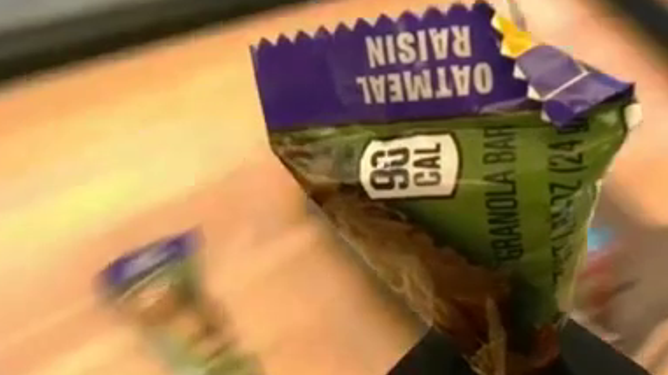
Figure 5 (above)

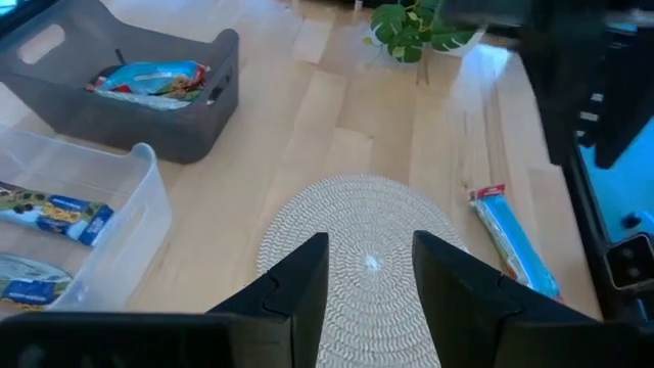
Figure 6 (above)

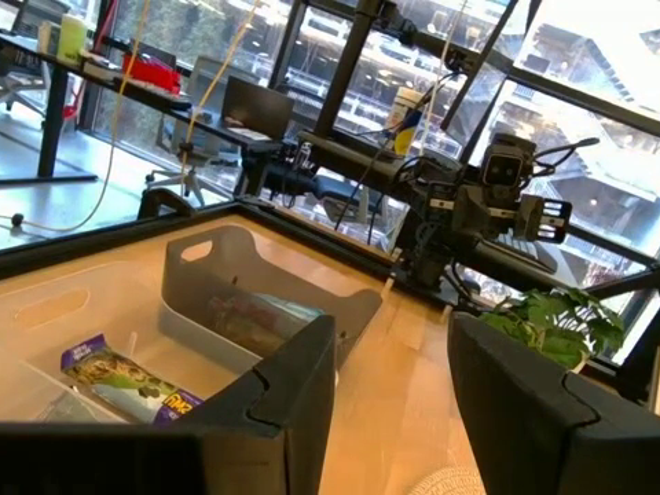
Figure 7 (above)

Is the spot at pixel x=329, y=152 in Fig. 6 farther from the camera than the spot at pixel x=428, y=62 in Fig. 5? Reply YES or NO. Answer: YES
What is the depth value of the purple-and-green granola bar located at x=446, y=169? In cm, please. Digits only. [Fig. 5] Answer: 6.4
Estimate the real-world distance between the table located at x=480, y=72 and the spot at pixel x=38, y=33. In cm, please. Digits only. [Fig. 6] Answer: 55.3
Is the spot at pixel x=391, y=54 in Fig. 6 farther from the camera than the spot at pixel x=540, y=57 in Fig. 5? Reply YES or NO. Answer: YES
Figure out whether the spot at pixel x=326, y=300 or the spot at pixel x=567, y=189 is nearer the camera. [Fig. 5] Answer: spot at pixel x=567, y=189
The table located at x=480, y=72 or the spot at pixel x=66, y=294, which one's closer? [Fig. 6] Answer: spot at pixel x=66, y=294
